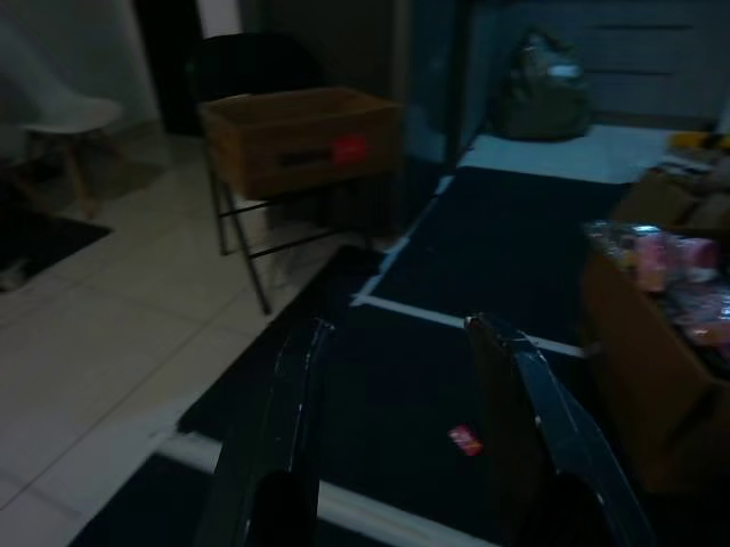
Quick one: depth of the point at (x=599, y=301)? 1.022 metres
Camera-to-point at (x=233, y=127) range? 0.985 metres
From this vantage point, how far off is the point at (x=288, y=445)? 0.072 metres
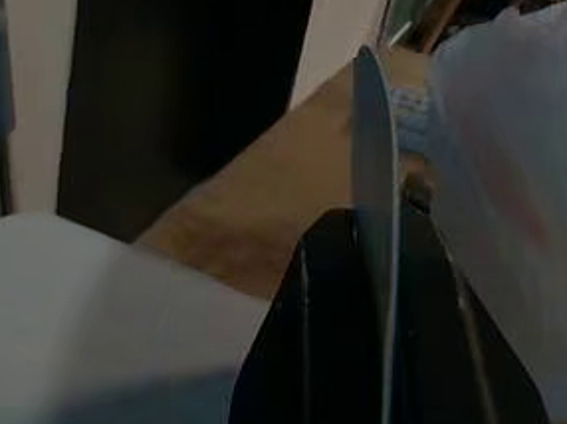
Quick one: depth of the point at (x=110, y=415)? 0.109 metres
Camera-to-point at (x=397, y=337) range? 0.078 metres
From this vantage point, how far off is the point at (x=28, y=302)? 0.118 metres
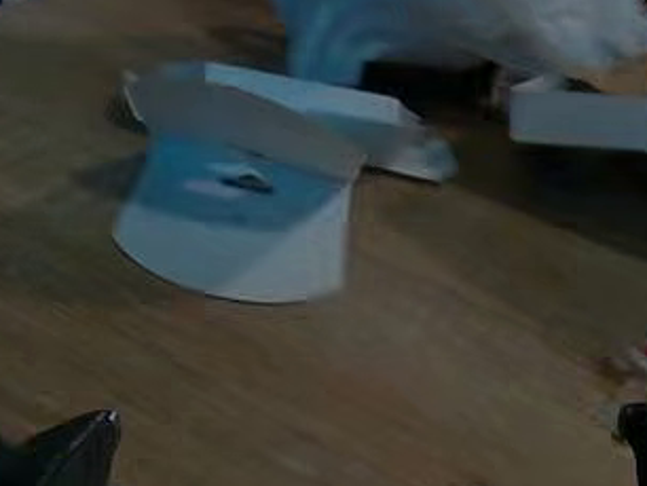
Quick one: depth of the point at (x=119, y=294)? 0.267 metres
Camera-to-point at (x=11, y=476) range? 0.083 metres
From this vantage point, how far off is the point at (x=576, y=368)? 0.284 metres
